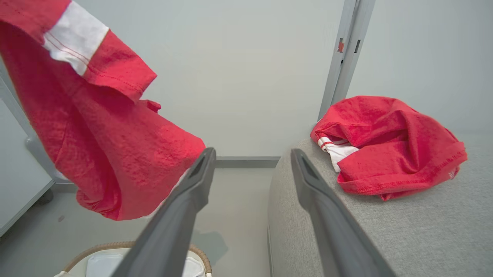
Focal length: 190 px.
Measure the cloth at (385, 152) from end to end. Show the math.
Physical span ~ 18.1 cm
Endpoints: (329, 108), (430, 187)
Span in the image = sqrt((430 - 329)**2 + (187 - 108)**2) = 128 px
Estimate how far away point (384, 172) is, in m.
0.236
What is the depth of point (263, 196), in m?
0.686
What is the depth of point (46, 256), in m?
0.503
